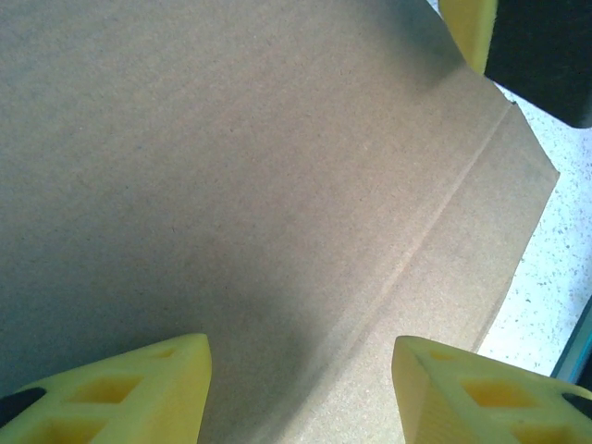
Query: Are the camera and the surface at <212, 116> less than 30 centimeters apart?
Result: Yes
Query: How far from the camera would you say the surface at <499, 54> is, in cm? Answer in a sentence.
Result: In this image, the depth of the surface at <499, 54> is roughly 10.9 centimeters.
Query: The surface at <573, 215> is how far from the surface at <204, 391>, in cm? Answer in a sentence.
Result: The actual distance between the surface at <204, 391> and the surface at <573, 215> is close to 35.4 centimeters.
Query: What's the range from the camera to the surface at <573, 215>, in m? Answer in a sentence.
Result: In camera coordinates, the surface at <573, 215> has a depth of 0.316 meters.
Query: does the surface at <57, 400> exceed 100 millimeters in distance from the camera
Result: No
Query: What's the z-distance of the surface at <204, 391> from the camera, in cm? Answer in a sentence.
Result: The surface at <204, 391> has a depth from the camera of 9.0 centimeters.
